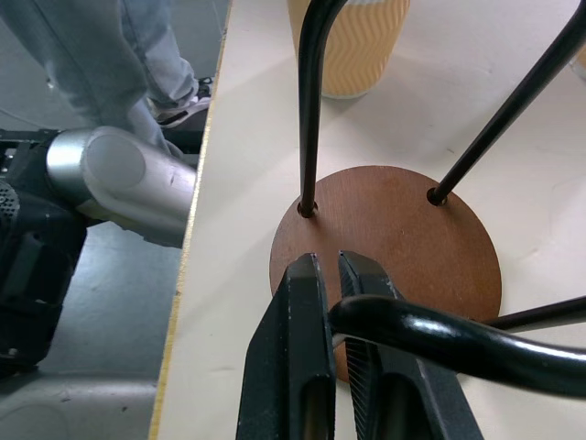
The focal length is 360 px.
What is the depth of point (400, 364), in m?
0.063
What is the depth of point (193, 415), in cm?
15.8
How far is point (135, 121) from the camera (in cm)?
79.0
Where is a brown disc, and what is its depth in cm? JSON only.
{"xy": [394, 233], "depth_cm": 17.3}
